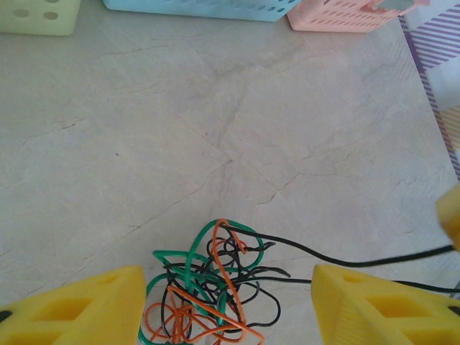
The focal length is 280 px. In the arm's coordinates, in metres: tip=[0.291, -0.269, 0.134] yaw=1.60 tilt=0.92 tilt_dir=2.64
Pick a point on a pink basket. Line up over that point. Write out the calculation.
Pink basket: at (333, 16)
Going straight down, the gripper lands at: (131, 271)
Gap right in the picture: about 0.188 m
Gap up in the picture: about 0.273 m
Picture right, in the arm's axes = (cos(yaw), sin(yaw)) = (cos(1.60), sin(1.60)) = (-0.029, 1.000)
Picture up, in the arm's axes = (-sin(yaw), cos(yaw)) = (-1.000, -0.029)
Move = gap right * picture right + gap up * picture up = 0.188 * (-0.029, 1.000) + 0.273 * (-1.000, -0.029) = (-0.278, 0.180) m
Target = tip + move = (0.291, -0.269) + (-0.278, 0.180) = (0.013, -0.089) m
Distance to move = sqrt((-0.278)^2 + 0.180^2) = 0.331 m
Lined up before the move (within 0.02 m)? 0.331 >= 0.02, so no
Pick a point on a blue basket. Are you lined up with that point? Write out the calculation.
Blue basket: at (249, 10)
Going straight down, the gripper lands at: (131, 271)
Gap right in the picture: about 0.083 m
Gap up in the picture: about 0.238 m
Picture right, in the arm's axes = (cos(yaw), sin(yaw)) = (cos(1.60), sin(1.60)) = (-0.029, 1.000)
Picture up, in the arm's axes = (-sin(yaw), cos(yaw)) = (-1.000, -0.029)
Move = gap right * picture right + gap up * picture up = 0.083 * (-0.029, 1.000) + 0.238 * (-1.000, -0.029) = (-0.240, 0.076) m
Target = tip + move = (0.291, -0.269) + (-0.240, 0.076) = (0.051, -0.193) m
Distance to move = sqrt((-0.240)^2 + 0.076^2) = 0.252 m
Lined up (within 0.02 m)? 0.252 >= 0.02, so no
